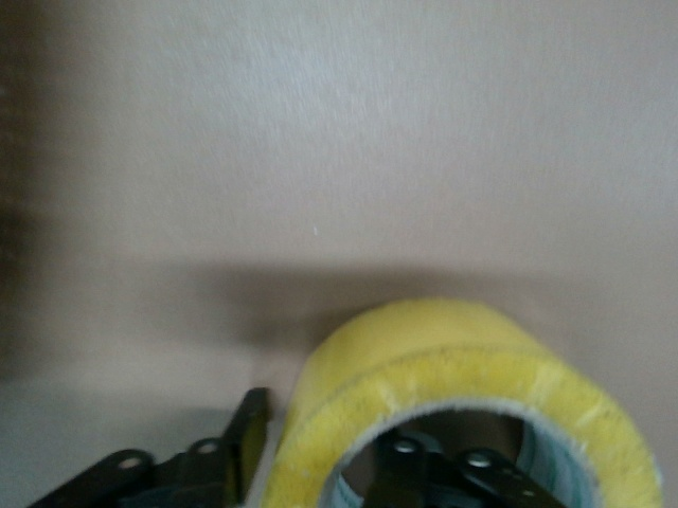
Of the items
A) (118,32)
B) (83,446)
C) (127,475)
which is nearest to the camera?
(127,475)

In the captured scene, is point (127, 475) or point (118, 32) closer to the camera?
point (127, 475)

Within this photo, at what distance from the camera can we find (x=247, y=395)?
153 millimetres

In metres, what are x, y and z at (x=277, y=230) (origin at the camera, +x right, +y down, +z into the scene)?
(-0.023, -0.010, 0.146)

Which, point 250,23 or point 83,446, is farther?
point 83,446

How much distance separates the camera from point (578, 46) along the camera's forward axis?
13.6 centimetres

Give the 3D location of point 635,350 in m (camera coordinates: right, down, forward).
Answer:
(0.110, 0.035, 0.153)

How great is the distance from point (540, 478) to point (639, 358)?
5.9 cm

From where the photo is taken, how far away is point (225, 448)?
0.120 meters

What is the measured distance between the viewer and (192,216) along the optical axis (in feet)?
0.476

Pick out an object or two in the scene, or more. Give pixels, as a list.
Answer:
- yellow ring (424, 361)

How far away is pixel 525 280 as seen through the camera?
149 millimetres

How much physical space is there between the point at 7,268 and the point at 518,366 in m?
0.170

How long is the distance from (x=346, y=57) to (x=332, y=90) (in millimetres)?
12

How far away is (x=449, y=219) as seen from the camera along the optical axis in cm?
14.6

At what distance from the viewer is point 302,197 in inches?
5.70

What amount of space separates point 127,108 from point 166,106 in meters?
0.013

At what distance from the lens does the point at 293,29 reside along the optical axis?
0.446 ft
